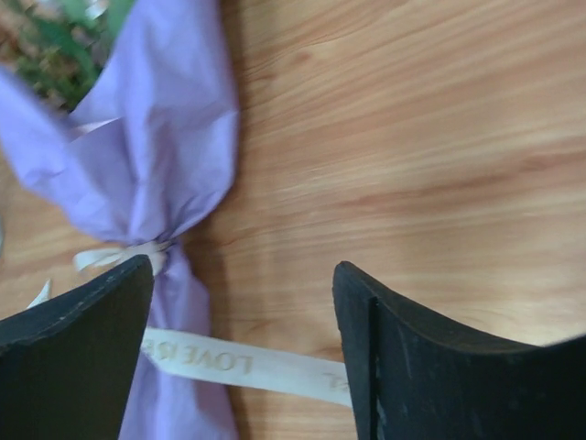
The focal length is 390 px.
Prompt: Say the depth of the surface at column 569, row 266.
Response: Its depth is about 20.9 cm.

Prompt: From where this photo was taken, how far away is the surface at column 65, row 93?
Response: About 34.6 cm.

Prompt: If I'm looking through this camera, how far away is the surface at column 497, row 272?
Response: Depth: 22.2 cm.

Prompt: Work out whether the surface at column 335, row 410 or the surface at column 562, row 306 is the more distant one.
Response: The surface at column 335, row 410, by depth.

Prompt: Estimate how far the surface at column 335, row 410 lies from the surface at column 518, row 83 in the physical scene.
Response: It comes to 22.1 cm.

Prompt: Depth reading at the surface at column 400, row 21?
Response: 25.2 cm.

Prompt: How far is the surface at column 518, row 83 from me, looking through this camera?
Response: Approximately 22.2 cm.

